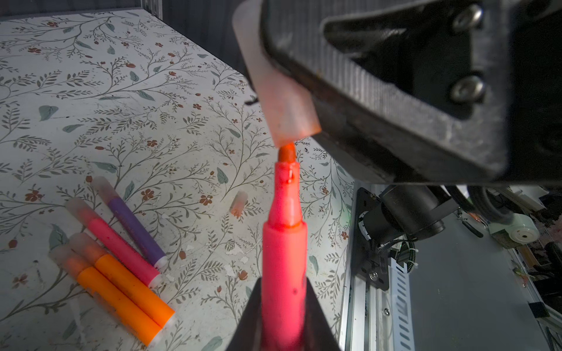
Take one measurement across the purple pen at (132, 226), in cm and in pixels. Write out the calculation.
Actual size ≈ 14.1 cm
Edge pixels: (95, 177), (163, 266)
Apparent size = sqrt((163 - 95)^2 + (266 - 177)^2) = 112 px
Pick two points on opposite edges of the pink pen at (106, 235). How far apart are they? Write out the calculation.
Actual size ≈ 13.8 cm
Edge pixels: (69, 200), (158, 284)
Apparent size = sqrt((158 - 69)^2 + (284 - 200)^2) = 122 px
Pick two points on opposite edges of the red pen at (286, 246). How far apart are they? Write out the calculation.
Actual size ≈ 1.4 cm
Edge pixels: (263, 246), (306, 247)
Apparent size = sqrt((306 - 263)^2 + (247 - 246)^2) = 43 px
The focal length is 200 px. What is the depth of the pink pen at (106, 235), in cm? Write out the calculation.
Depth = focal length * actual size / apparent size = 200 * 13.8 / 122 = 22.6 cm
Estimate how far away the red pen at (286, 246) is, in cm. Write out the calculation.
Depth = focal length * actual size / apparent size = 200 * 1.4 / 43 = 6.5 cm
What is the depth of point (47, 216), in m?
0.214
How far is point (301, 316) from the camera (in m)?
0.063
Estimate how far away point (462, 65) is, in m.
0.061
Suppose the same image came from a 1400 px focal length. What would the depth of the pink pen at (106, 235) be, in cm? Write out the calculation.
Depth = focal length * actual size / apparent size = 1400 * 13.8 / 122 = 158.4 cm
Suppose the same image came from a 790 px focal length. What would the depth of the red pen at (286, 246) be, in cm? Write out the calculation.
Depth = focal length * actual size / apparent size = 790 * 1.4 / 43 = 25.7 cm
